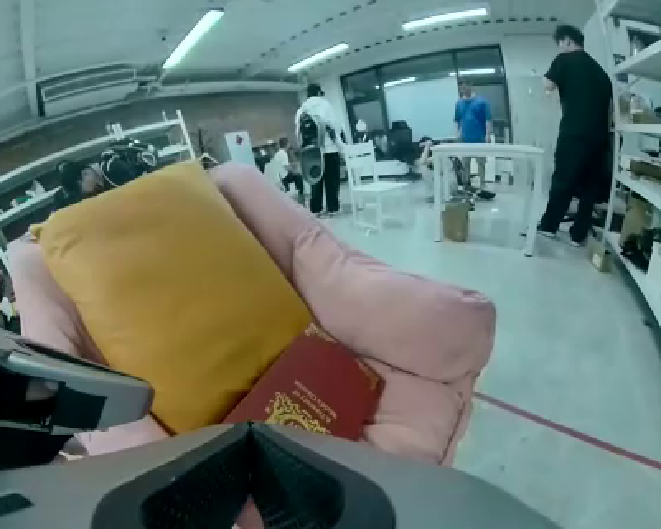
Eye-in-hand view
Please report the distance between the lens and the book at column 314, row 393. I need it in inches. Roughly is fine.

The camera is 13 inches from the book at column 314, row 393.

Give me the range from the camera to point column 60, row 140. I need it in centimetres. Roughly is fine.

Depth: 199 centimetres.

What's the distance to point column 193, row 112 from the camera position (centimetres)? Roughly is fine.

The depth is 349 centimetres.

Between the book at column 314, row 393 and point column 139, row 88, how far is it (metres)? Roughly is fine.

I get 4.39 metres.

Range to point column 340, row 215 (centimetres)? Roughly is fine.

334 centimetres from the camera.

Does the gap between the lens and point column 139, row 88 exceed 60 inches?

Yes

